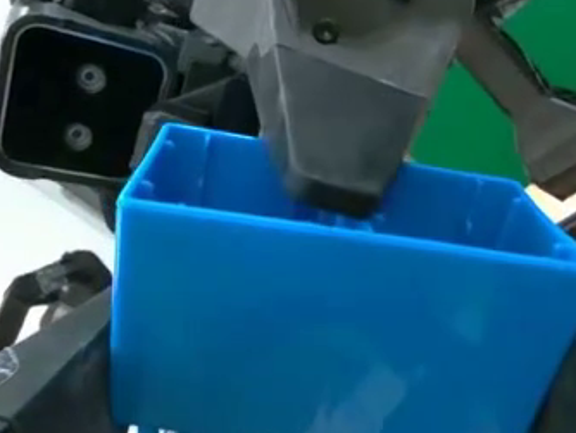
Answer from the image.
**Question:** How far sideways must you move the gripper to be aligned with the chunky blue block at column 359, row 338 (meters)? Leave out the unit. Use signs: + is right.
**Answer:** 0.002

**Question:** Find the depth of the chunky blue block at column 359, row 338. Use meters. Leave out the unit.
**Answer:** 0.078

